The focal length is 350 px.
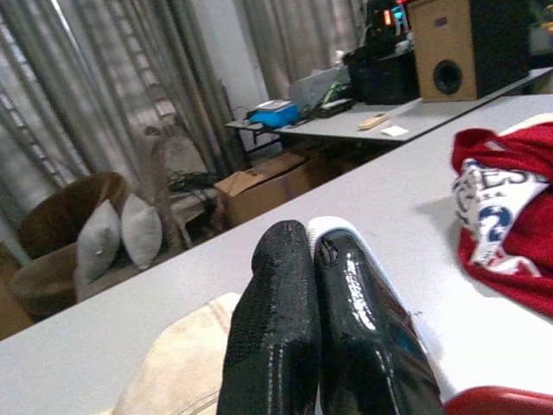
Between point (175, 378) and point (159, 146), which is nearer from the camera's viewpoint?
point (175, 378)

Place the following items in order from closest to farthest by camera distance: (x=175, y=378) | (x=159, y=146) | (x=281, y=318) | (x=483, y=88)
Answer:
(x=281, y=318)
(x=175, y=378)
(x=483, y=88)
(x=159, y=146)

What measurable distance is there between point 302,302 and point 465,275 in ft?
1.500

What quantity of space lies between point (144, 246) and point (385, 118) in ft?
3.458

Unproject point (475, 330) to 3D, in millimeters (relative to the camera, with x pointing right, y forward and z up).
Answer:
(214, 370, -132)

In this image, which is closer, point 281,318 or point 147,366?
point 281,318

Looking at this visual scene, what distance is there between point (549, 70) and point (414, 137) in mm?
663

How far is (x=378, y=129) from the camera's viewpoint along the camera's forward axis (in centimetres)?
117.6

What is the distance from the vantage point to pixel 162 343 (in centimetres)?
35.9

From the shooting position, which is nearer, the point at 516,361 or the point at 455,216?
the point at 516,361

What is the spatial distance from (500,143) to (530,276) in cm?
18.3

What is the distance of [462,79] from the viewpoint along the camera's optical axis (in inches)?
44.88

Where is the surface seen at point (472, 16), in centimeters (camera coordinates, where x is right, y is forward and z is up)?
(58.5, 102.5, 57.0)

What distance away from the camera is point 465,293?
0.421 m

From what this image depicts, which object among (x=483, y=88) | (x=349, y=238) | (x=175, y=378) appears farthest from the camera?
(x=483, y=88)

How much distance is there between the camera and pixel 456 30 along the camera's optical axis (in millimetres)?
1085

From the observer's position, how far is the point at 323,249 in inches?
3.10

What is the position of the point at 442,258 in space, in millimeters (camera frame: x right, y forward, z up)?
(235, 489, -72)

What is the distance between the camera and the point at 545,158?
419 millimetres

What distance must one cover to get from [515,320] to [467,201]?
0.174 m

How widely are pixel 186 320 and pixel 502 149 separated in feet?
1.516

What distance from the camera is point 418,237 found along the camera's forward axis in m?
0.551

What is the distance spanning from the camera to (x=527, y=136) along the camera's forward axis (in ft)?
1.450
